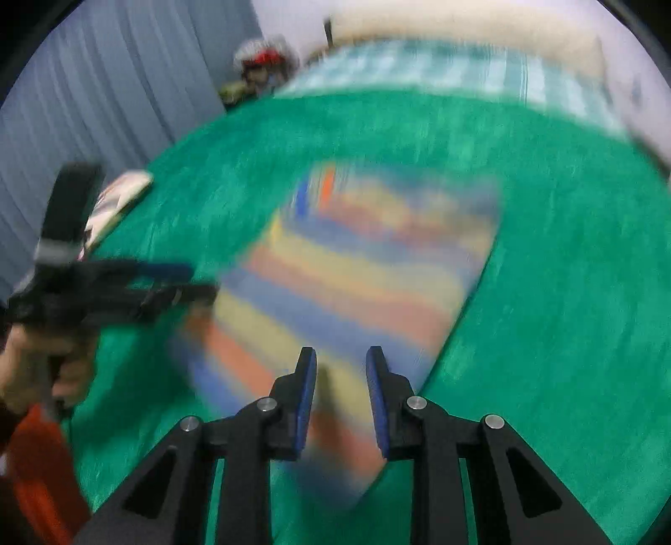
| depth to the spot at pixel (470, 149) | 0.293 metres. |
| the spot at pixel (427, 227) z-depth | 0.187 metres. |
| far object the spot at pixel (255, 376) vs the spot at pixel (267, 188) | The spot at pixel (267, 188). |
| the spot at pixel (256, 271) z-depth | 0.209 metres. |
| sensor-to-spot at pixel (513, 395) distance | 0.118 metres. |
| the spot at pixel (492, 271) distance to camera | 0.171 metres. |
| point-to-point distance the spot at pixel (267, 188)–the spot at pixel (255, 376) | 0.254 metres. |
